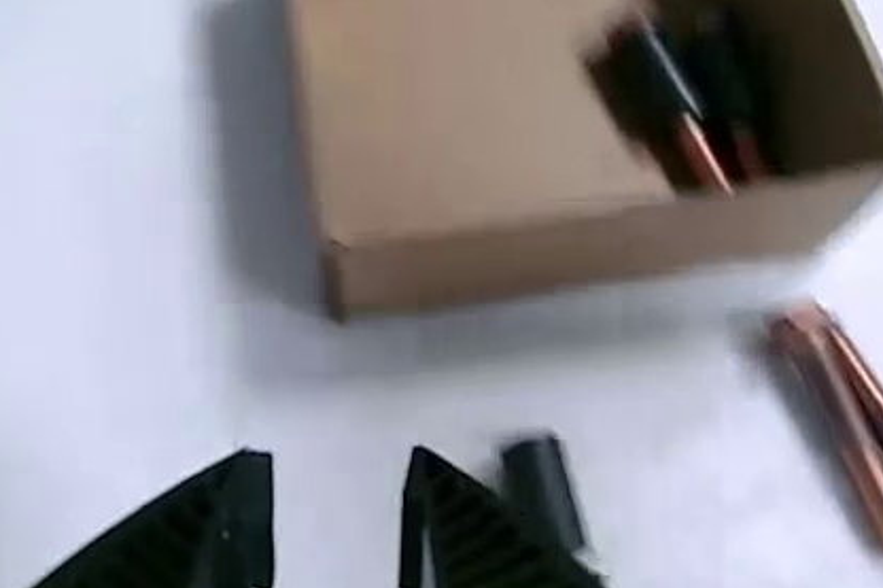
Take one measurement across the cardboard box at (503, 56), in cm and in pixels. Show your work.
Physical size ≈ 15.4 cm
Endpoints: (299, 83), (855, 11)
Size in the image = √((855 − 299)² + (83 − 11)²) = 561 px
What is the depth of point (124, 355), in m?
0.29
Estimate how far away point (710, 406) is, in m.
0.27
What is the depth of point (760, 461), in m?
0.27
